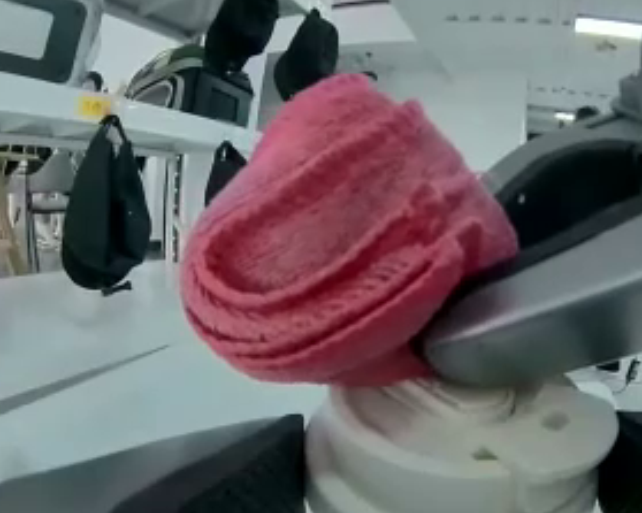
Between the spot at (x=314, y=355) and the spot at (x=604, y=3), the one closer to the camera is the spot at (x=314, y=355).
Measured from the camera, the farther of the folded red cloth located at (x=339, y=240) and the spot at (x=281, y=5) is the spot at (x=281, y=5).
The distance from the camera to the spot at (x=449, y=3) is two hundred seventy-five centimetres.
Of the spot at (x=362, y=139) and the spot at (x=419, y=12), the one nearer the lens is the spot at (x=362, y=139).
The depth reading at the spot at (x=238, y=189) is ten centimetres.
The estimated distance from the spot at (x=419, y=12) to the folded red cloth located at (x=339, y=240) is three hundred seventy-one centimetres.
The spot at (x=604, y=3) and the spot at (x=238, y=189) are three hundred sixty-three centimetres apart.
